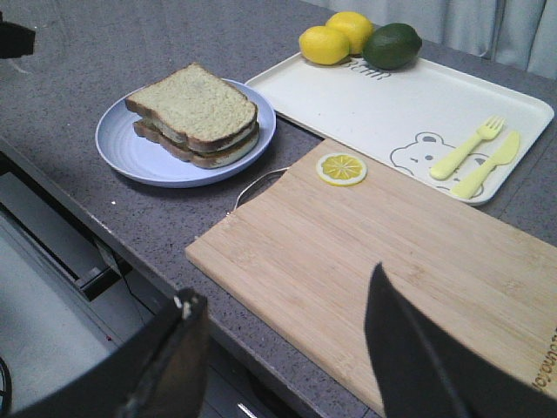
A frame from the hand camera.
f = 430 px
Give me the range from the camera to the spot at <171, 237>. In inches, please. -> about 17.8 in
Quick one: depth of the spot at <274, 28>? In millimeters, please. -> about 814 mm
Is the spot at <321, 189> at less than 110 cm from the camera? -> yes
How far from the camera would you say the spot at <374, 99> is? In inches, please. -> about 24.8 in
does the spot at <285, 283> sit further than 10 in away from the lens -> yes
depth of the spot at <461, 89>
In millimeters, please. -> about 648 mm
